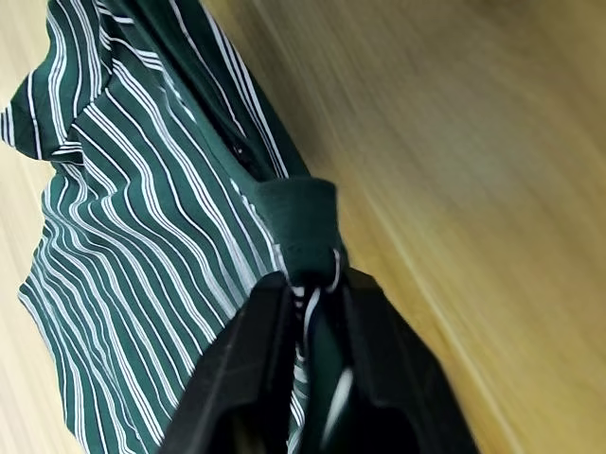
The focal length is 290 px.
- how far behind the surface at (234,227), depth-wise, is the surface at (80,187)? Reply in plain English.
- The depth of the surface at (80,187) exceeds that of the surface at (234,227) by 5.9cm.
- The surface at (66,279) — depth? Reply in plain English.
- The range from the camera to the surface at (66,279) is 24.5cm.
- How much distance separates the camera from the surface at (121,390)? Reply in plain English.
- The distance between the lens and the surface at (121,390) is 21.8cm.
